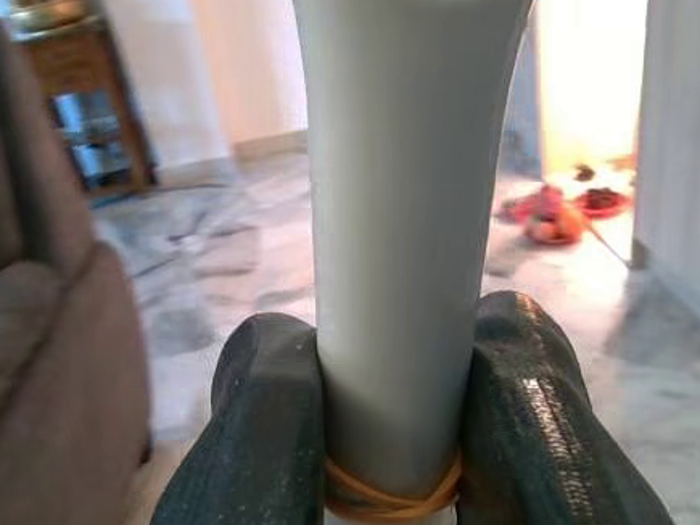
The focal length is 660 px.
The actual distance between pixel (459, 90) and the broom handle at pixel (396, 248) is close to 0.017 metres.
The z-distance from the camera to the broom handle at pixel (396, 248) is 0.071 metres.
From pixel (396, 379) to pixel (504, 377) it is 0.014 metres.
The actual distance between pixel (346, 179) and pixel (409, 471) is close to 0.039 metres.
